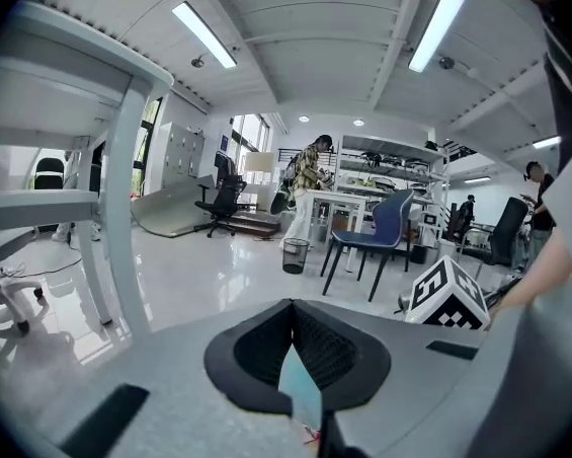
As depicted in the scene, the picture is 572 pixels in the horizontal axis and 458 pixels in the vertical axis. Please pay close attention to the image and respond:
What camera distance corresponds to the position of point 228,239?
2.085 metres

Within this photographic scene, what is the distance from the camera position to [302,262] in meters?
1.323

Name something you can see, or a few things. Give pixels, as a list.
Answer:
- thin pale blue scrap (301, 393)

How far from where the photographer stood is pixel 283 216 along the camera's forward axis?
3034 mm

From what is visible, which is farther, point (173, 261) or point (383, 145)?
point (383, 145)

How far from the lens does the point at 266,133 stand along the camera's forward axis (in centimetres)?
552.8

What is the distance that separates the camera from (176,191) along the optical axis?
2.388 m

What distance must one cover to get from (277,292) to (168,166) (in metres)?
2.839

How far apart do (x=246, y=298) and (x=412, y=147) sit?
9.977ft

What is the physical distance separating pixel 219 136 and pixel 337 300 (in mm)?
4826

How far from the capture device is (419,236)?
8.099 feet

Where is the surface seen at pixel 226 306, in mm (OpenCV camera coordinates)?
(-340, 443, 792)

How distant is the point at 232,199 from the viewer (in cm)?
226.0

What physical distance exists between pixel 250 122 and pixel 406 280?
6322 millimetres

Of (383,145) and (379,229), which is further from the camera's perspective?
(383,145)

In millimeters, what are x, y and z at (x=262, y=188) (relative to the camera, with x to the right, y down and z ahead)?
(-738, -1262, 4697)

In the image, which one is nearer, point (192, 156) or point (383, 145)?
point (383, 145)

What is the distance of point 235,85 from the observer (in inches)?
90.44
